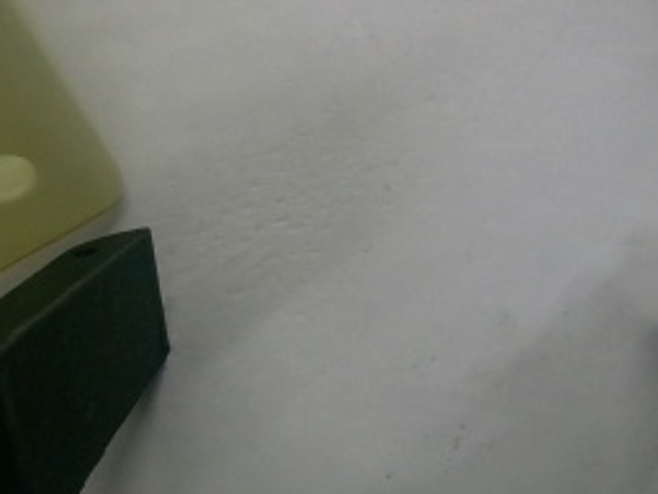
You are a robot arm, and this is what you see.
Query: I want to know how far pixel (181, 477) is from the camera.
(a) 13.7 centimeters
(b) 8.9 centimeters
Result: (b) 8.9 centimeters
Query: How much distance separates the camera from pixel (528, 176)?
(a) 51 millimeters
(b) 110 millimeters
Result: (b) 110 millimeters
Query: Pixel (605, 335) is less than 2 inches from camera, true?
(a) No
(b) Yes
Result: (a) No
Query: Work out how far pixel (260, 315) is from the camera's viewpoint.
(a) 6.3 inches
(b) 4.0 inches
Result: (b) 4.0 inches
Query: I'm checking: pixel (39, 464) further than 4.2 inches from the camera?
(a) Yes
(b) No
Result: (b) No
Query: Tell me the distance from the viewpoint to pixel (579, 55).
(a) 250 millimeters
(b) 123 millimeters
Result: (b) 123 millimeters
